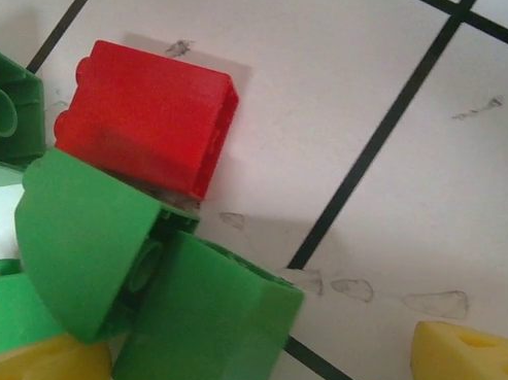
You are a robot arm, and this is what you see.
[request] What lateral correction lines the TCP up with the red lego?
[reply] Left by 2.7 cm
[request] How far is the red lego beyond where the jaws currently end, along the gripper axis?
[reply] Around 3.1 cm
